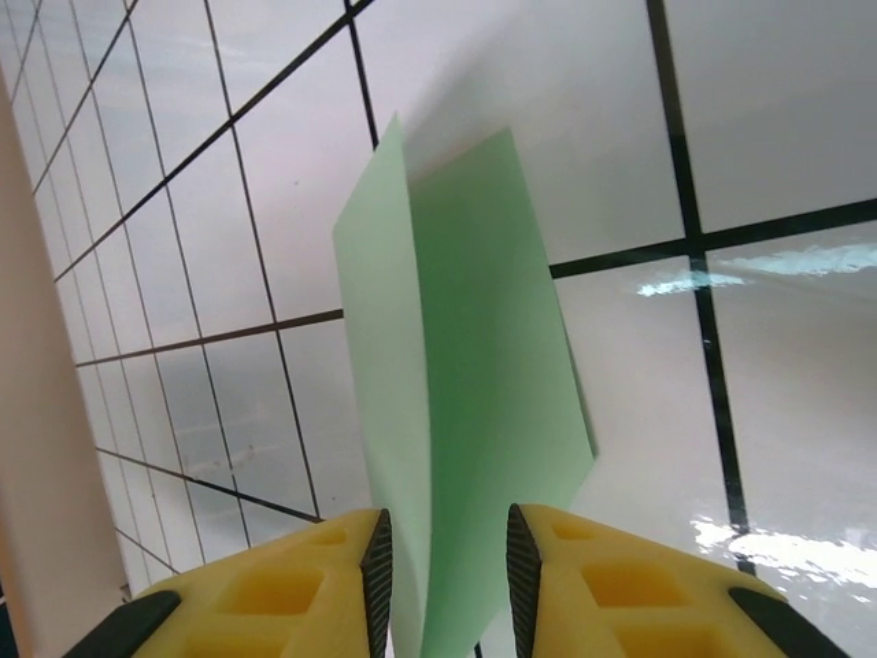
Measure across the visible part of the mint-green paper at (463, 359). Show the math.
Actual size: about 14.9 cm
Endpoints: (435, 173), (501, 604)
Size in pixels = sqrt((501 - 435)^2 + (604 - 173)^2) = 436 px
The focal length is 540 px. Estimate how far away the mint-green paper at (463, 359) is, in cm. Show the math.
Distance from the camera = focal length * actual size / size in pixels = 540 * 14.9 / 436 = 18.5 cm
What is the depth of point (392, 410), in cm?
20.8
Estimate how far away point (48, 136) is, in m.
0.512
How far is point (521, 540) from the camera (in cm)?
8.6
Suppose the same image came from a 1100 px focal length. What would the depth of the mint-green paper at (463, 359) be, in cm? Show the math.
Distance from the camera = focal length * actual size / size in pixels = 1100 * 14.9 / 436 = 37.6 cm
